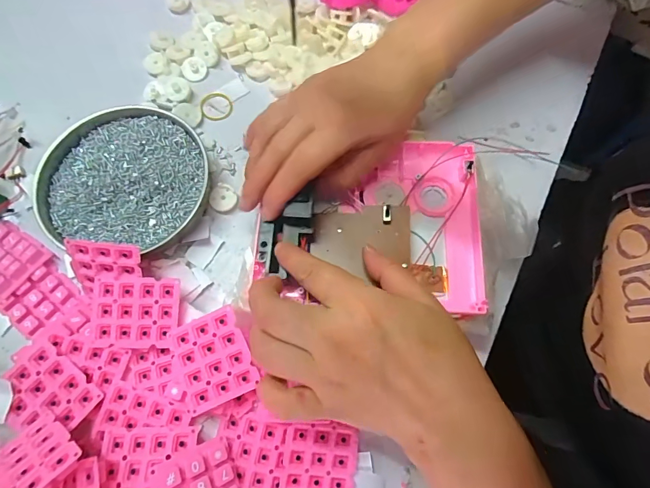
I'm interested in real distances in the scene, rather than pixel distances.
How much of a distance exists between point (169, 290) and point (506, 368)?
0.901ft

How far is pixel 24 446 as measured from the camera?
0.24 m

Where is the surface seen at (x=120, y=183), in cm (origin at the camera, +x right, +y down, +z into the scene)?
(-17.2, -5.1, 32.5)

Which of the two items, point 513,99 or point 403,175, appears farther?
point 513,99

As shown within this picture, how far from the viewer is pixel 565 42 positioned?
1.285ft

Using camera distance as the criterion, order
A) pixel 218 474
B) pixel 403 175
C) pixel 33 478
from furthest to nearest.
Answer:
pixel 403 175 → pixel 218 474 → pixel 33 478

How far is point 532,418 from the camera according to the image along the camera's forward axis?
1.000 feet

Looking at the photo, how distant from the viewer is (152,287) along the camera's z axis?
0.935 ft

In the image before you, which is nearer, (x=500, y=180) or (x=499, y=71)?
(x=500, y=180)

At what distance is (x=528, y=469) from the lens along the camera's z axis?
0.20 meters

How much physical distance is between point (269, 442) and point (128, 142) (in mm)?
267

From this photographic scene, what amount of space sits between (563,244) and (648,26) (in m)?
0.28

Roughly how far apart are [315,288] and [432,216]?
12.4 cm

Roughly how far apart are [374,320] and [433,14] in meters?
0.23

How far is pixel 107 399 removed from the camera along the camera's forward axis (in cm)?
26.5

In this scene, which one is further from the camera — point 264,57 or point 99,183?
point 264,57

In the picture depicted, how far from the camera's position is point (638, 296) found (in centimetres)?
19.2

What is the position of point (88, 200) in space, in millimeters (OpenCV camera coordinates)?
(-195, -36, 319)

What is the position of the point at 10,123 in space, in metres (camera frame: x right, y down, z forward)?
(-0.285, -0.109, 0.350)

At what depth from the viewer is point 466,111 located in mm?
367

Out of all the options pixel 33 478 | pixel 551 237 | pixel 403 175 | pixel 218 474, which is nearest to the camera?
pixel 33 478

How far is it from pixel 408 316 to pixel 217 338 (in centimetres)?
13.6

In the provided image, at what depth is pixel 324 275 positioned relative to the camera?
8.85 inches
